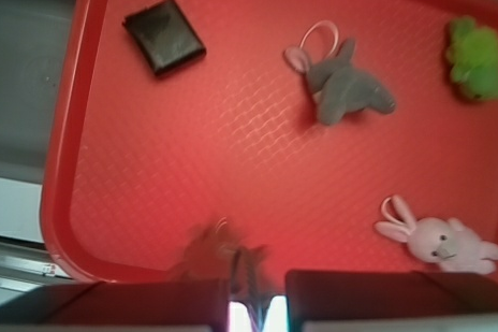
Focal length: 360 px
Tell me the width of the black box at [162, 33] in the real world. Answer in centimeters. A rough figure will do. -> 4 centimeters
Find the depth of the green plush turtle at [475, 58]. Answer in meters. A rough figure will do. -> The camera is 0.29 meters from the green plush turtle at [475, 58].
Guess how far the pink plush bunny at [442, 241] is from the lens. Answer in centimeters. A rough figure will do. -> It's about 29 centimeters away.
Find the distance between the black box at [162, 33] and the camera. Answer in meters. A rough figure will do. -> About 0.25 meters from the camera.
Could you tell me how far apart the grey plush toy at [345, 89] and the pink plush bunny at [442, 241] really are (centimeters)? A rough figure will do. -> It comes to 16 centimeters.
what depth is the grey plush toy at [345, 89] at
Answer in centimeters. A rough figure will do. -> Depth: 25 centimeters.
